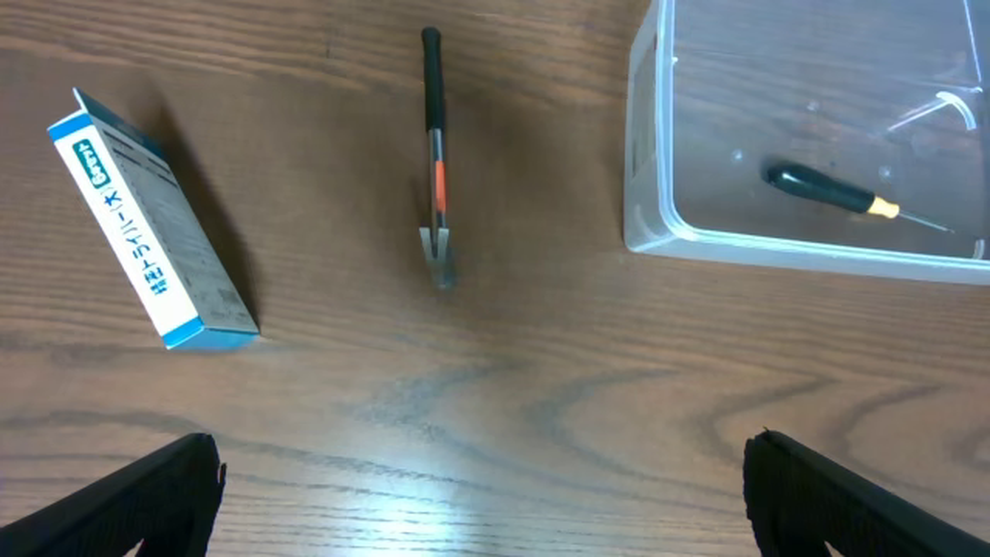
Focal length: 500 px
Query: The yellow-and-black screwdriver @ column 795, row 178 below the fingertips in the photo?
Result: No
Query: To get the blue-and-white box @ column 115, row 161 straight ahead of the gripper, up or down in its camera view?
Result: Up
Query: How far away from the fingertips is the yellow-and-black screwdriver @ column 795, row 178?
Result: About 359 millimetres
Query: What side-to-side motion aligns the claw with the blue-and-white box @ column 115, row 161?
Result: 198 millimetres to the left
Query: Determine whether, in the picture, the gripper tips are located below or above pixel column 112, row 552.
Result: Above
